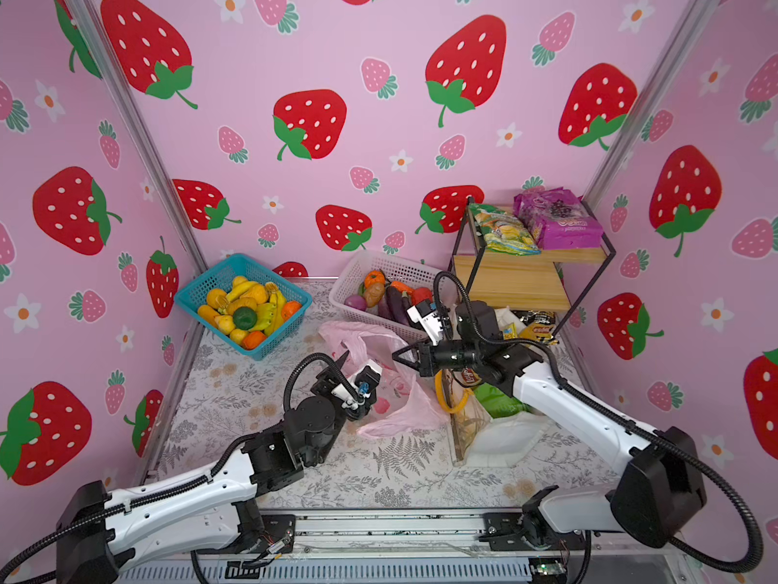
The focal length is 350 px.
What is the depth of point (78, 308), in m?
0.699
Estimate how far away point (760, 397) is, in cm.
60.0
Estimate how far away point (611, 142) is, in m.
0.922
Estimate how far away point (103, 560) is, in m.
0.410
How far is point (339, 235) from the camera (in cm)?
115.1
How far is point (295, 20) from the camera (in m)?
0.736
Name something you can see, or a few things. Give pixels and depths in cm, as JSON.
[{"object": "purple snack bag", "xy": [558, 219], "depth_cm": 78.9}, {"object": "green lime", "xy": [245, 318], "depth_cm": 101.1}, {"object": "green yellow snack bag", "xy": [503, 233], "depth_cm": 80.0}, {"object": "brown potato", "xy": [374, 292], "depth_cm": 111.5}, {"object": "purple onion", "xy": [357, 301], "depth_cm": 111.3}, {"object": "small orange pumpkin", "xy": [373, 277], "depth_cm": 117.5}]
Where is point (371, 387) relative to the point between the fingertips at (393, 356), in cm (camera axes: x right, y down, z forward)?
-5.3, 2.4, -20.6
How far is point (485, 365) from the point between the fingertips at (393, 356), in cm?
21.5
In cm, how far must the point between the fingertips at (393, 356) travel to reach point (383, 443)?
25.9
